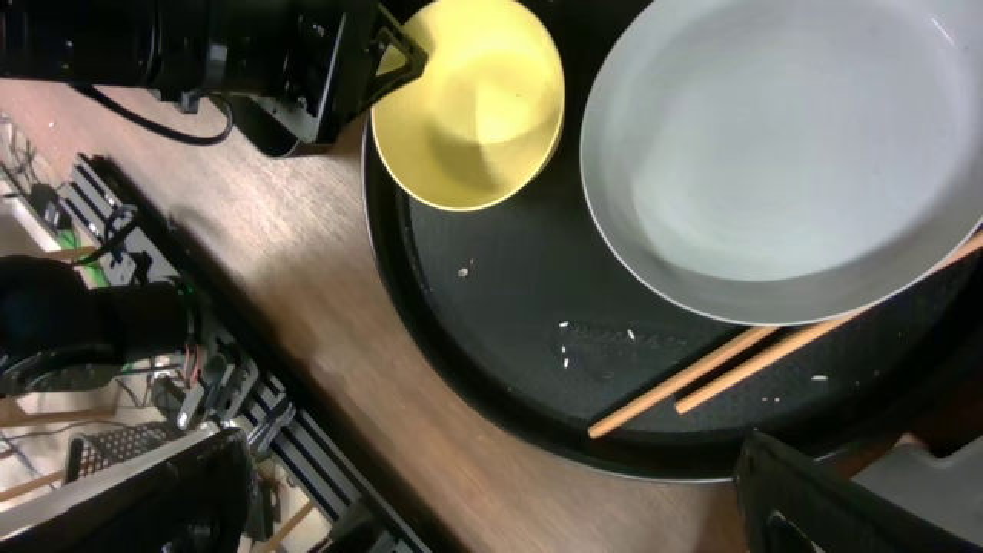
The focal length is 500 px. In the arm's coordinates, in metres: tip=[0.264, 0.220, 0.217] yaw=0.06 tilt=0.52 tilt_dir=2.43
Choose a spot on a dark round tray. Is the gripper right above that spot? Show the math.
Dark round tray: at (547, 278)
Going straight down, the gripper lands at: (629, 307)
Error right in the picture ≈ -0.052 m
Error up in the picture ≈ 0.016 m
Picture right, in the arm's axes = (cos(yaw), sin(yaw)) = (cos(0.06), sin(0.06)) = (0.998, 0.060)
Picture up, in the arm's axes = (-sin(yaw), cos(yaw)) = (-0.060, 0.998)
Move = error right × picture right + error up × picture up = -0.052 × (0.998, 0.060) + 0.016 × (-0.060, 0.998) = (-0.053, 0.013) m
New position = tip + move = (0.264, 0.220) + (-0.053, 0.013) = (0.211, 0.233) m
Length of the move = √((-0.053)² + 0.013²) = 0.055 m
Lined up (within 0.02 m)? 0.055 ≥ 0.02, so no
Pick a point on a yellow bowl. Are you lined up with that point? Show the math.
Yellow bowl: at (466, 125)
Going straight down, the gripper lands at: (629, 307)
Error right in the picture ≈ -0.107 m
Error up in the picture ≈ 0.117 m
Picture right, in the arm's axes = (cos(yaw), sin(yaw)) = (cos(0.06), sin(0.06)) = (0.998, 0.060)
Picture up, in the arm's axes = (-sin(yaw), cos(yaw)) = (-0.060, 0.998)
Move = error right × picture right + error up × picture up = -0.107 × (0.998, 0.060) + 0.117 × (-0.060, 0.998) = (-0.114, 0.110) m
New position = tip + move = (0.264, 0.220) + (-0.114, 0.110) = (0.150, 0.330) m
Length of the move = √((-0.114)² + 0.110²) = 0.158 m
Lined up (within 0.02 m)? 0.158 ≥ 0.02, so no
